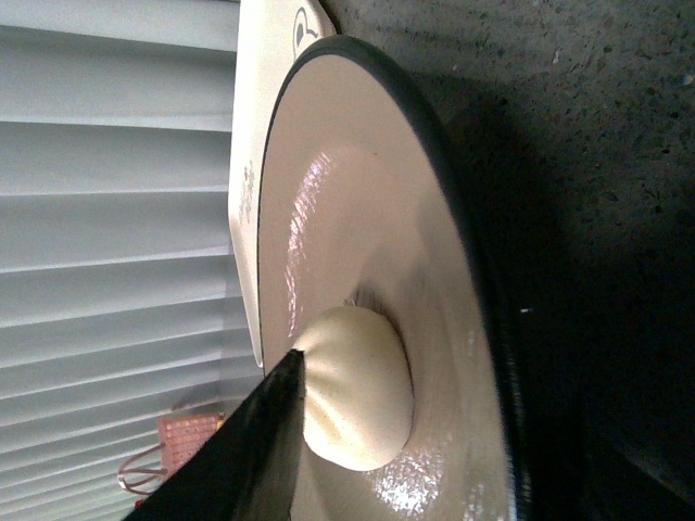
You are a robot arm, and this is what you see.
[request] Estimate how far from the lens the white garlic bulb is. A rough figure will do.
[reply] 13 centimetres
